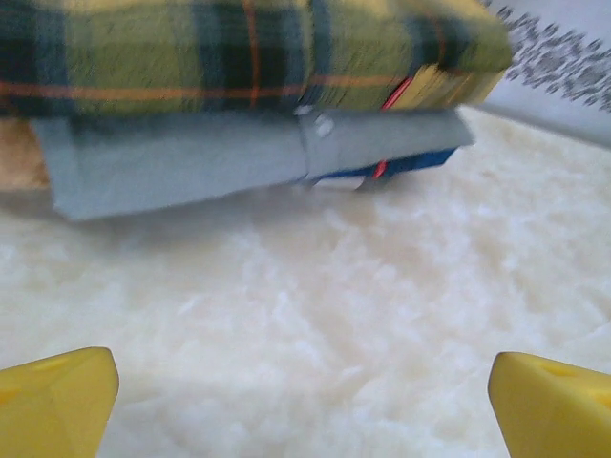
[request] What depth does the camera see the plain grey cloth shirt at pixel x=181, y=167 at?
[reply] The depth is 7.6 inches.
[request] How far is the spot at pixel x=322, y=27 from where the picture was taken?
[reply] Somewhere near 7.1 inches.
[request] How far is the spot at pixel x=341, y=25 away from the plain grey cloth shirt at pixel x=181, y=167?
[reply] I get 4.2 inches.
